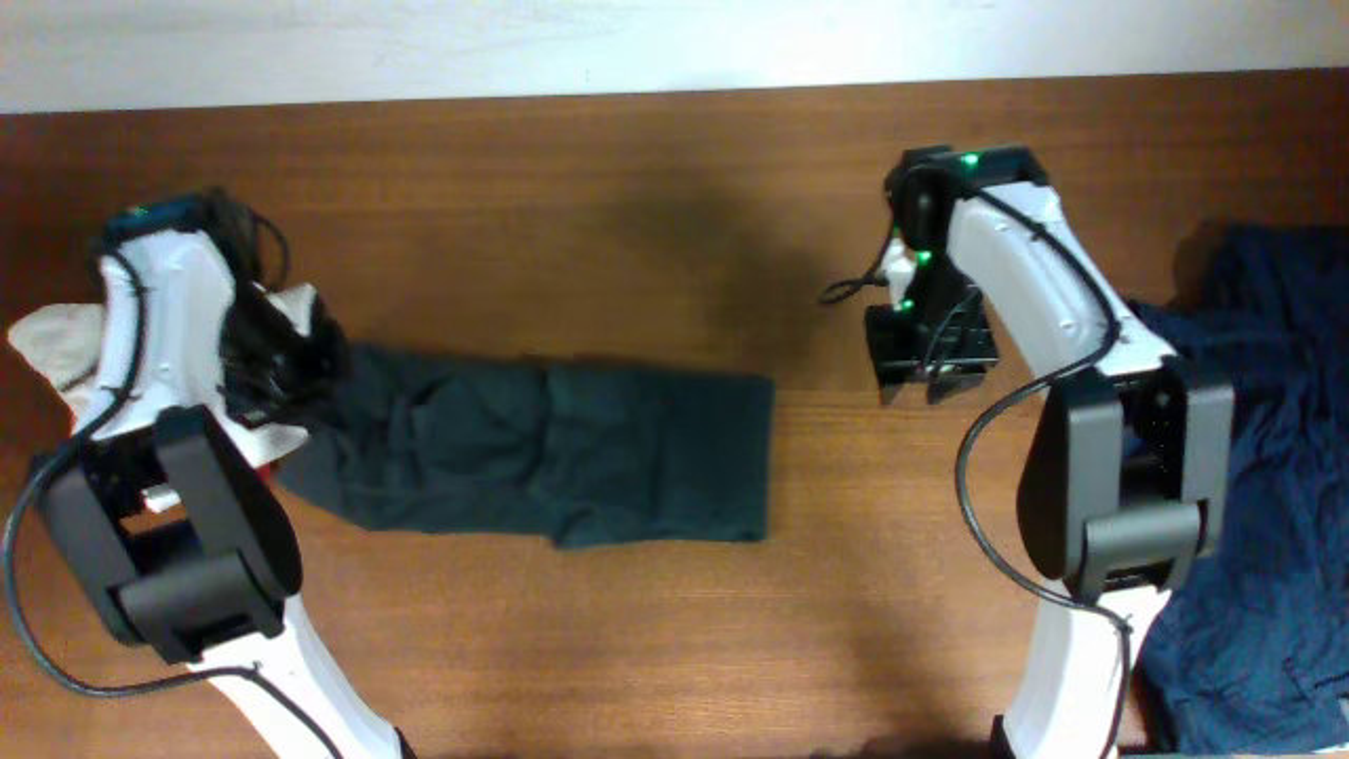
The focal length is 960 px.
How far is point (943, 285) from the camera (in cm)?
73.2
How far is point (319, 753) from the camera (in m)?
0.615
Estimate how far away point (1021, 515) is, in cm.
58.5
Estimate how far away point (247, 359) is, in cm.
74.0
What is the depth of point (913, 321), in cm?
78.0
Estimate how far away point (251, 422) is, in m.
0.778
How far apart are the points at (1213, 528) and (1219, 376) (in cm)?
8.8
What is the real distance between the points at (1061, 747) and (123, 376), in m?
0.630
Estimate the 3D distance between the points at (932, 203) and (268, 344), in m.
0.504
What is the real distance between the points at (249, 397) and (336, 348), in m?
0.079
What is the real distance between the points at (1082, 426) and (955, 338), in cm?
27.9
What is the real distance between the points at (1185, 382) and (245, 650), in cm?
53.9
